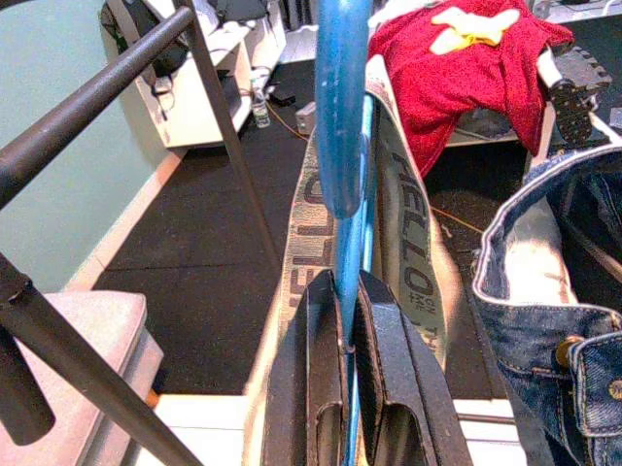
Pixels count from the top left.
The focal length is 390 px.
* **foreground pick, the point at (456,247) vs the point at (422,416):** the point at (422,416)
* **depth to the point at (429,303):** 184 mm
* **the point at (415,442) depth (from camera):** 66 mm
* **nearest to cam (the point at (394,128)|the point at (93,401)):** the point at (394,128)
